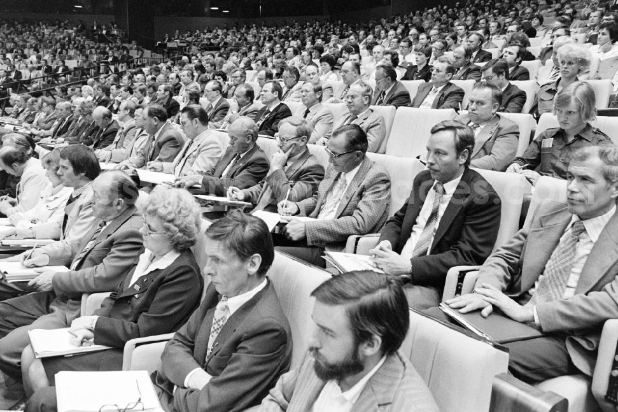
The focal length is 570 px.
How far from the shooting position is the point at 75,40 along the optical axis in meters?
18.5

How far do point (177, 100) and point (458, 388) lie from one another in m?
6.94

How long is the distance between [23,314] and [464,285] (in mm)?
2008

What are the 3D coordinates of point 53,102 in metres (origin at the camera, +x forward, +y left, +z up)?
(9.87, 4.41, 1.79)

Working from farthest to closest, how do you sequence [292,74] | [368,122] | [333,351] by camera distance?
1. [292,74]
2. [368,122]
3. [333,351]

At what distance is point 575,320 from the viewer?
1582 millimetres

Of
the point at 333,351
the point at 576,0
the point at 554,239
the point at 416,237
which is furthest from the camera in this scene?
the point at 576,0

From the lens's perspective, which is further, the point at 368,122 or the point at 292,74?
the point at 292,74

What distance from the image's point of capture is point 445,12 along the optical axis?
490 inches

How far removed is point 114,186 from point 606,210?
6.61 ft

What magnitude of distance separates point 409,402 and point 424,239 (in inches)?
49.6

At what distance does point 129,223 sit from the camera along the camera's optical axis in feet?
8.69

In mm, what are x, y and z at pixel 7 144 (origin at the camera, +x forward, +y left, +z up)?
(4314, 2273, 461)

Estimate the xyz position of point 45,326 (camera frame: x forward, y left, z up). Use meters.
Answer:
(2.50, 1.15, -0.53)

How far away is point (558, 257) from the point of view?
180 cm

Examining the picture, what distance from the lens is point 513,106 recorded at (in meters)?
4.15

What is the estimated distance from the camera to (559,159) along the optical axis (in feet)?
9.02

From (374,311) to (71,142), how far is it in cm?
625

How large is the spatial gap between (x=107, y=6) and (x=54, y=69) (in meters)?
6.68

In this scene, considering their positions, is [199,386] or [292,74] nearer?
[199,386]

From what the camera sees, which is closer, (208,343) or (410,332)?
(410,332)

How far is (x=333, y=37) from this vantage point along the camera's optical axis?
36.2ft

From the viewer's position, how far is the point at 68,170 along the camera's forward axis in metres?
3.19
